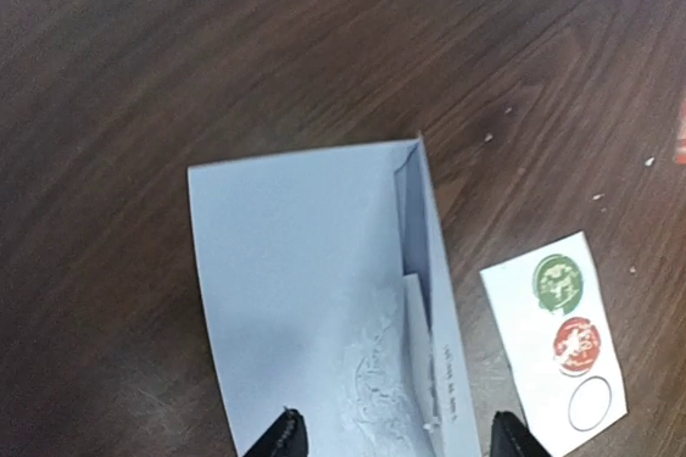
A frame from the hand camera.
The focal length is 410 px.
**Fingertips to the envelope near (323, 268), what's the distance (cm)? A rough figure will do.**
9 cm.

